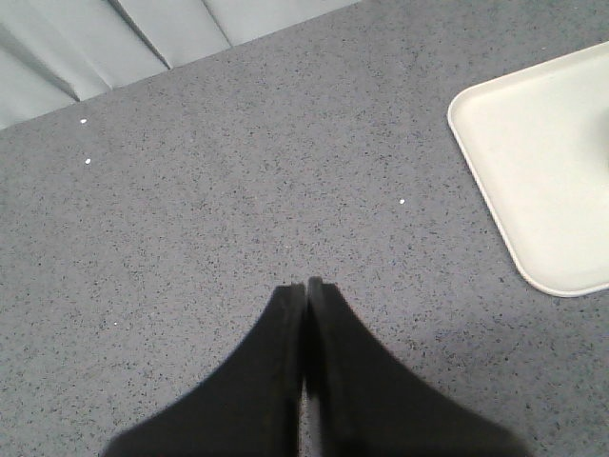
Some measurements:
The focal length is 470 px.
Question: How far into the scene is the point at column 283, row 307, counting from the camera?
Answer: 10.5 centimetres.

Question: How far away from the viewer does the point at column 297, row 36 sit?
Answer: 59.6 centimetres.

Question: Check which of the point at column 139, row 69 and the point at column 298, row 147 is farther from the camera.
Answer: The point at column 139, row 69.

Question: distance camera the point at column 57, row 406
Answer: 42.9 centimetres.

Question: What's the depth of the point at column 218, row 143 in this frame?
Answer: 54.0 centimetres.

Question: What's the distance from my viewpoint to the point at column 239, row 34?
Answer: 61.4 centimetres.

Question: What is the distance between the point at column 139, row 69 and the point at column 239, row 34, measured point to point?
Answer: 14.2 centimetres.

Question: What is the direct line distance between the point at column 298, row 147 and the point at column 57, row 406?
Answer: 33.7 centimetres.

